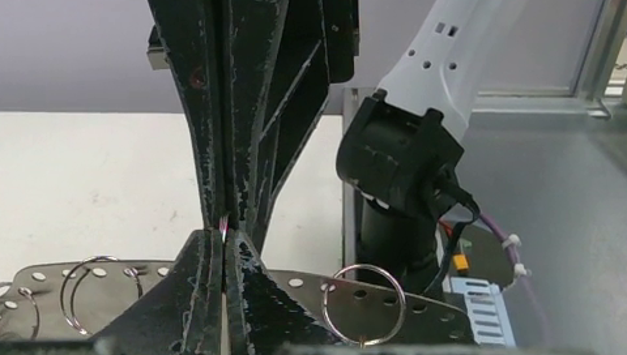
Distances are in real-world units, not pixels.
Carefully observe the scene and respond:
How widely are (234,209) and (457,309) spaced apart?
345 millimetres

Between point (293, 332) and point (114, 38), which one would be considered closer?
point (293, 332)

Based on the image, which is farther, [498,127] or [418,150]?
[498,127]

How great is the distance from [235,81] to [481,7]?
32.2 centimetres

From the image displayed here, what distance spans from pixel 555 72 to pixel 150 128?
1.646 feet

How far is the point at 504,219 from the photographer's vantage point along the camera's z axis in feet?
1.878

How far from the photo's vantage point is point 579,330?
0.468 meters

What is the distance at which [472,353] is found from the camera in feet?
0.117

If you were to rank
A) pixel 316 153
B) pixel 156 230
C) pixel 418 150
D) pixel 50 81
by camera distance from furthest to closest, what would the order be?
pixel 50 81, pixel 316 153, pixel 156 230, pixel 418 150

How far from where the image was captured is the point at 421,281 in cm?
49.3

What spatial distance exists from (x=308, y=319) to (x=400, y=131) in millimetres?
349

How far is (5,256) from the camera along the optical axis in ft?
1.662

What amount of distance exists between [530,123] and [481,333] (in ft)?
1.103

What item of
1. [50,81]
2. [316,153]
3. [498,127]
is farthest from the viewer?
[50,81]

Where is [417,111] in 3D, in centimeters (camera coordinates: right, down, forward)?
(7.4, -4.8, 42.7)

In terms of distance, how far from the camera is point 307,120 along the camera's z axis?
0.640 feet

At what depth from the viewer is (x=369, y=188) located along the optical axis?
440 millimetres

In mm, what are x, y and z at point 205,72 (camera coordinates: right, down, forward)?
(-30, -29, 152)

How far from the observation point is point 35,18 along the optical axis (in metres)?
0.721

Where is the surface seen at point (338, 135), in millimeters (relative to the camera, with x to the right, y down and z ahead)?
(28, -50, 684)

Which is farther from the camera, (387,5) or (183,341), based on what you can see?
(387,5)

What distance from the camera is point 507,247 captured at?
535 mm

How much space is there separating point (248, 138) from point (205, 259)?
47 millimetres
